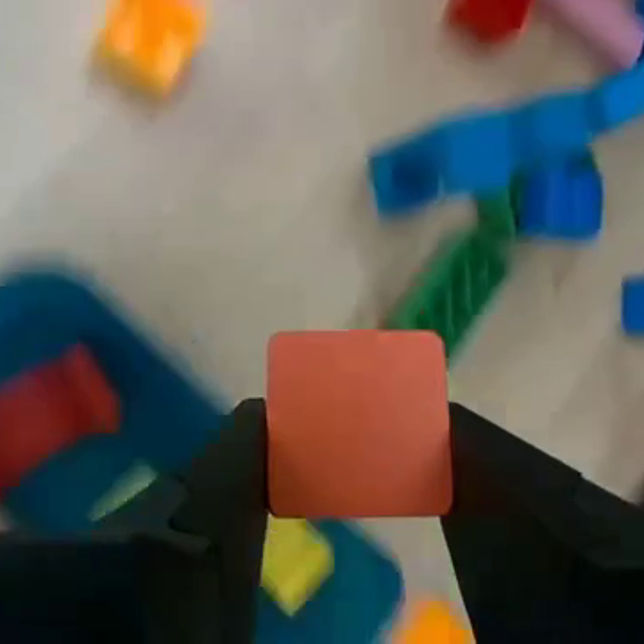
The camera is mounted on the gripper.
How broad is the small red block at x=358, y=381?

About 1.2 inches, judging by the image.

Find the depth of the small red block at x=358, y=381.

Depth: 3.8 inches.

